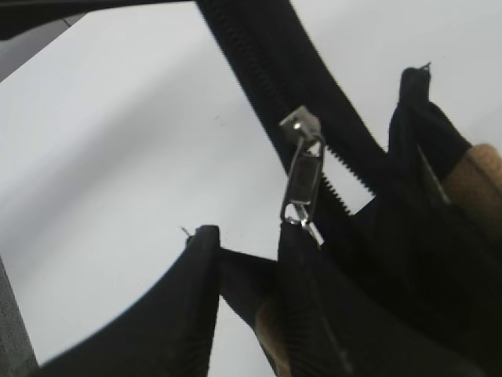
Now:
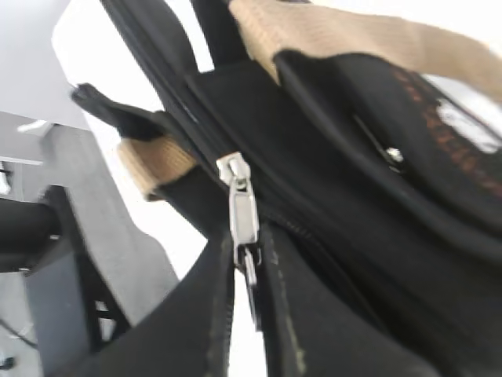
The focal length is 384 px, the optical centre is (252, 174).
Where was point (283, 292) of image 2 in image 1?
on the gripper
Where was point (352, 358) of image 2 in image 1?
on the gripper
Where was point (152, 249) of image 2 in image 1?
out of view
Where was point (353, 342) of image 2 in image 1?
on the gripper
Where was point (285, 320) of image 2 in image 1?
on the gripper
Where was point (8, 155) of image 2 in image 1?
out of view
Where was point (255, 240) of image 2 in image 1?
moved
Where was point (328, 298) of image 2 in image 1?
on the gripper
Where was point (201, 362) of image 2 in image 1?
on the gripper
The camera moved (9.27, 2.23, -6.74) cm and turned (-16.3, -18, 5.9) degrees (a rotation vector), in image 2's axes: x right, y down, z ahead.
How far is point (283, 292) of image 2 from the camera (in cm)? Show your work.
In image 1: it moves with the camera, so can't triangulate
Depth by eye ≈ 8.0 cm
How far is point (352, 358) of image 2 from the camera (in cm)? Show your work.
In image 1: it moves with the camera, so can't triangulate
Depth by eye ≈ 5.8 cm
